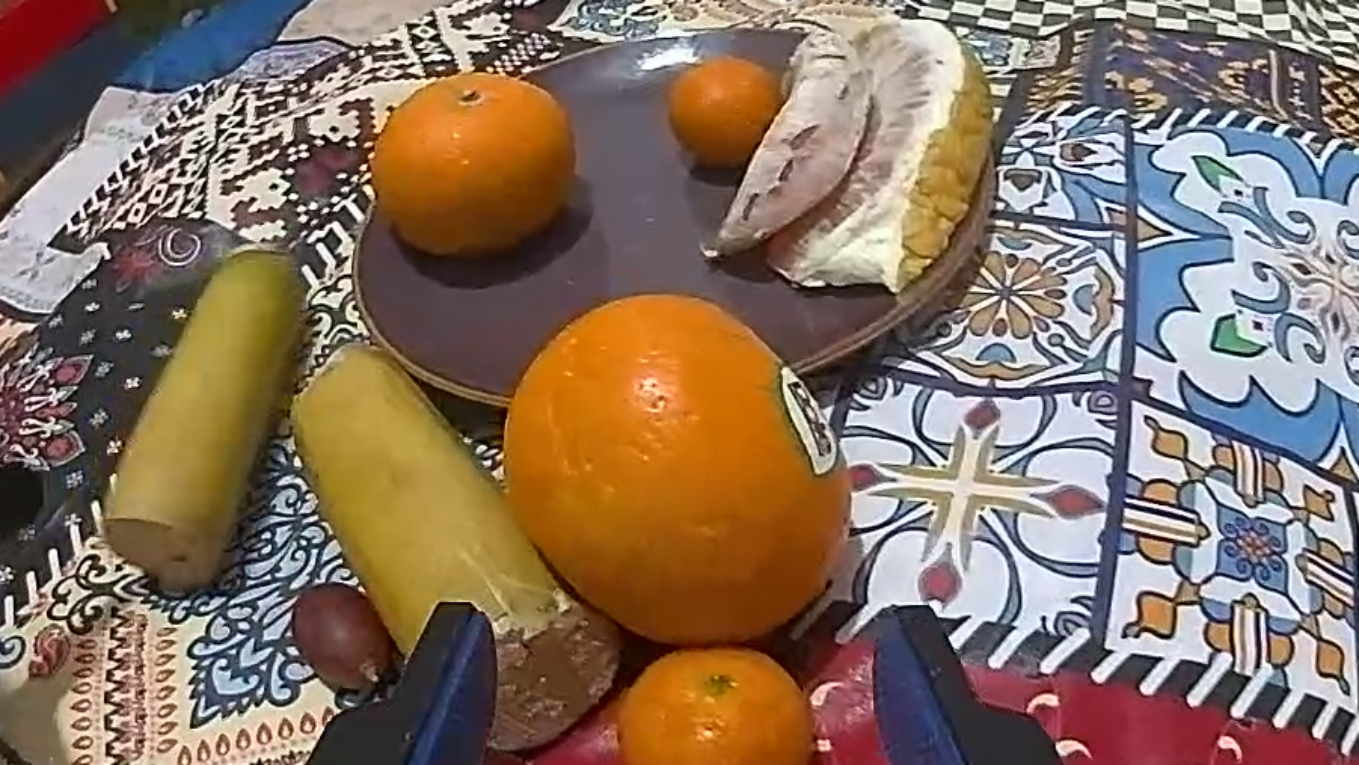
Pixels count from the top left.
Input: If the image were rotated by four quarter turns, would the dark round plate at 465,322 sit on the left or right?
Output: left
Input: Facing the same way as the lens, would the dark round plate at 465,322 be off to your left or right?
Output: left
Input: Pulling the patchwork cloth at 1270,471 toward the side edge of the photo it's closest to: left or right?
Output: right
